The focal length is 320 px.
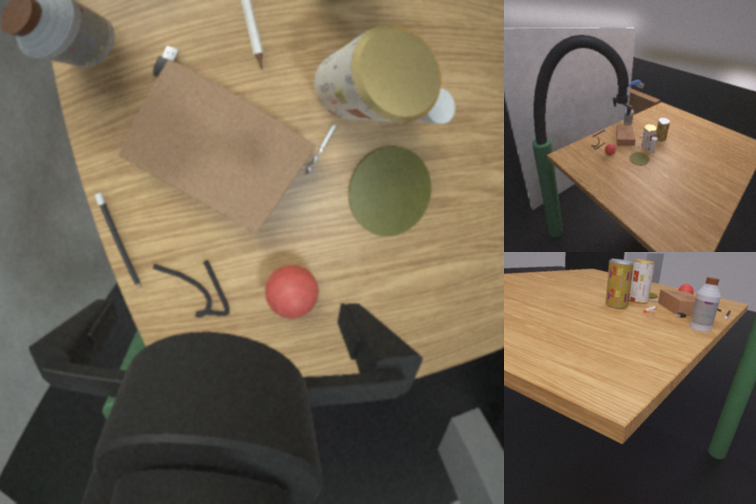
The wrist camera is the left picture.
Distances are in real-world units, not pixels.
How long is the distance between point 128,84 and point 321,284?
301 mm

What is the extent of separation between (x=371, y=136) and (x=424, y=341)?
0.302m

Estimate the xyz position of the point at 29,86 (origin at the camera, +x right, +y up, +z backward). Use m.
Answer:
(-0.591, 0.446, -0.622)

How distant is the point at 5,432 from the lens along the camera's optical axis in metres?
0.405

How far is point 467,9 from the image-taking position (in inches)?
8.86

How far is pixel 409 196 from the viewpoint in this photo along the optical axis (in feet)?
1.030

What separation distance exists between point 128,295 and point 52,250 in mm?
495

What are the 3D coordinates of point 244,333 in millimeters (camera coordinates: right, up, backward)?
(-9, -102, -389)

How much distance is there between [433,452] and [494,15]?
8.995 ft

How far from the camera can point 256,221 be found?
11.14 inches

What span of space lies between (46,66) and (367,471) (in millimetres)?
2955

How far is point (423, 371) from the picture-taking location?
1.417ft

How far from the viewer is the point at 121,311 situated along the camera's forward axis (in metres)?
1.262

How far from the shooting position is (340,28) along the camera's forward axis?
0.247 meters

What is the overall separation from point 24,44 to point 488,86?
1.508ft

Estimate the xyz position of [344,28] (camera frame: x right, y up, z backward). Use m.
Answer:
(0.091, 0.217, -0.247)

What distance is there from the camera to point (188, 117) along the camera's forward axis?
0.244 metres

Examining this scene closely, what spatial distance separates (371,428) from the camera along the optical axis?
164.8cm
